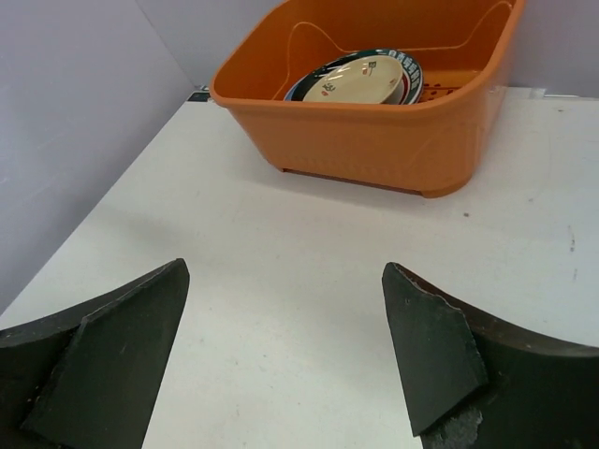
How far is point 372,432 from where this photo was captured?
354mm

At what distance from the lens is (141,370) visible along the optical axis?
108 millimetres

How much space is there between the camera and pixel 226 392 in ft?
1.42

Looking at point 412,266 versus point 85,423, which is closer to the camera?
point 85,423

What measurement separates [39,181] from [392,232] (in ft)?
2.28

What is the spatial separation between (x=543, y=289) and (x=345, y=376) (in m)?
0.22

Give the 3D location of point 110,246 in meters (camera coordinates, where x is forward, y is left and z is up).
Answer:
(0.678, 0.351, -0.031)

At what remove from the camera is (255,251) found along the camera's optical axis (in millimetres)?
541

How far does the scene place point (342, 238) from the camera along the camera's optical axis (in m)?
0.50

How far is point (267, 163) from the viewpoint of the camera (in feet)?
2.12

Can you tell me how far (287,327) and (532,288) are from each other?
27.2 centimetres

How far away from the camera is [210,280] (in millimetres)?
541

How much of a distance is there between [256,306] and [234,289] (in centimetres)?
4.9

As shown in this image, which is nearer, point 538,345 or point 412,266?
point 538,345

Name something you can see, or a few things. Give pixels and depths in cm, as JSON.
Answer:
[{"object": "bin", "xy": [374, 131], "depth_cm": 40.0}, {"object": "plates", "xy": [360, 83], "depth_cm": 54.0}]

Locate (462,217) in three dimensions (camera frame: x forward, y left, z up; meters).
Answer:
(0.447, -0.200, 0.015)

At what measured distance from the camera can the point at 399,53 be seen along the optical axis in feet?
1.78

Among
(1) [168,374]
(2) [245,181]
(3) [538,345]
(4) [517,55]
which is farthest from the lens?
(2) [245,181]
